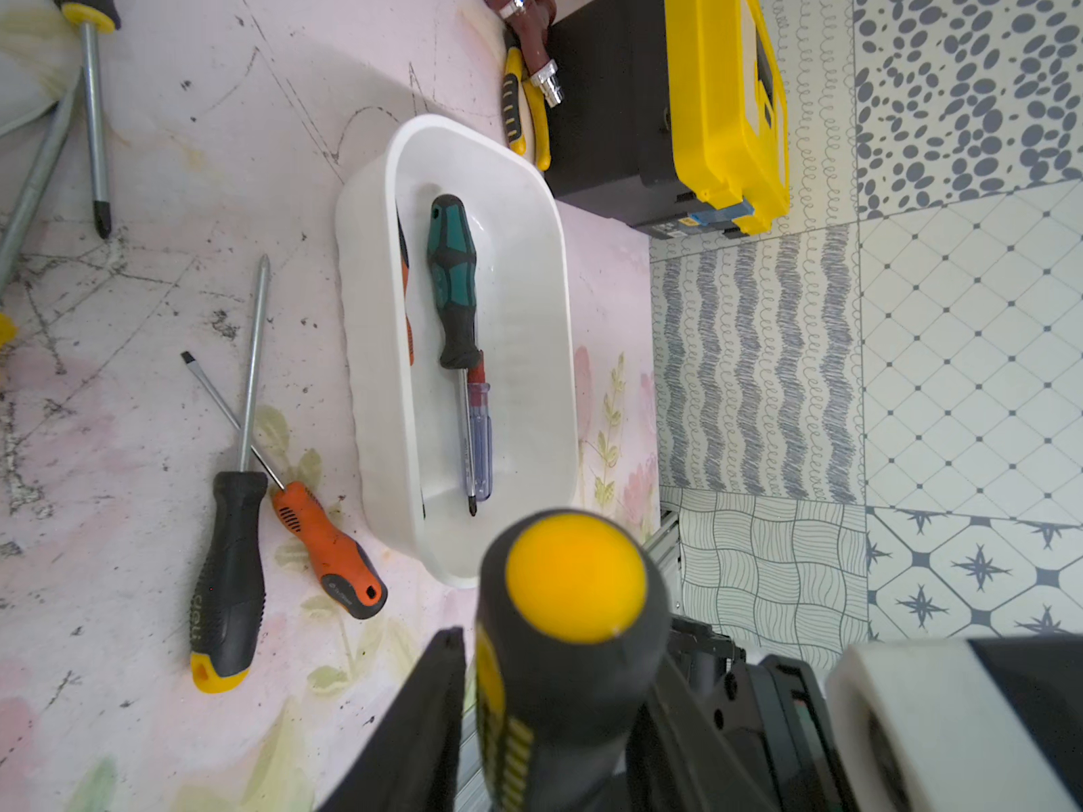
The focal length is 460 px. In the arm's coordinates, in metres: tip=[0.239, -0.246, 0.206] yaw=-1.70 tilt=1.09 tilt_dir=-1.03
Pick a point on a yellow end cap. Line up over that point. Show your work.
Yellow end cap: pixel (575, 576)
Where the gripper would land: (182, 548)
Offset right in the picture ≈ -0.029 m, after correcting for the viewing angle (in raw pixels, the point is right of the landing spot)
Offset up in the picture ≈ 0.023 m, after correcting for the viewing angle (in raw pixels, the point is below the landing spot)
Picture right, in the arm's axes = (cos(yaw), sin(yaw)) = (cos(-1.70), sin(-1.70)) = (-0.129, -0.992)
Picture up, in the arm's axes = (-sin(yaw), cos(yaw)) = (0.992, -0.129)
Move = offset right × picture right + offset up × picture up = -0.029 × (-0.129, -0.992) + 0.023 × (0.992, -0.129) = (0.027, 0.026) m
Goal = tip + move = (0.239, -0.246) + (0.027, 0.026) = (0.266, -0.220) m
Length of the move = √(0.027² + 0.026²) = 0.037 m
Already lined up (within 0.02 m)? 0.037 ≥ 0.02, so no
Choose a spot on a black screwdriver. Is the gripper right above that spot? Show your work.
Black screwdriver: pixel (228, 564)
Where the gripper would land: (182, 548)
Offset right in the picture ≈ 0.011 m
Offset up in the picture ≈ -0.006 m
Picture right, in the arm's axes = (cos(yaw), sin(yaw)) = (cos(-1.70), sin(-1.70)) = (-0.129, -0.992)
Picture up, in the arm's axes = (-sin(yaw), cos(yaw)) = (0.992, -0.129)
Move = offset right × picture right + offset up × picture up = 0.011 × (-0.129, -0.992) + (-0.006) × (0.992, -0.129) = (-0.007, -0.010) m
Goal = tip + move = (0.239, -0.246) + (-0.007, -0.010) = (0.232, -0.256) m
Length of the move = √((-0.007)² + (-0.010)²) = 0.012 m
Lined up (within 0.02 m)? 0.012 < 0.02, so yes
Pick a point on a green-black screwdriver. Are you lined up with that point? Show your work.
Green-black screwdriver: pixel (453, 282)
Where the gripper would land: (182, 548)
Offset right in the picture ≈ 0.126 m
Offset up in the picture ≈ 0.142 m
Picture right, in the arm's axes = (cos(yaw), sin(yaw)) = (cos(-1.70), sin(-1.70)) = (-0.129, -0.992)
Picture up, in the arm's axes = (-sin(yaw), cos(yaw)) = (0.992, -0.129)
Move = offset right × picture right + offset up × picture up = 0.126 × (-0.129, -0.992) + 0.142 × (0.992, -0.129) = (0.125, -0.143) m
Goal = tip + move = (0.239, -0.246) + (0.125, -0.143) = (0.364, -0.389) m
Length of the move = √(0.125² + (-0.143)²) = 0.190 m
Lined up (within 0.02 m)? 0.190 ≥ 0.02, so no
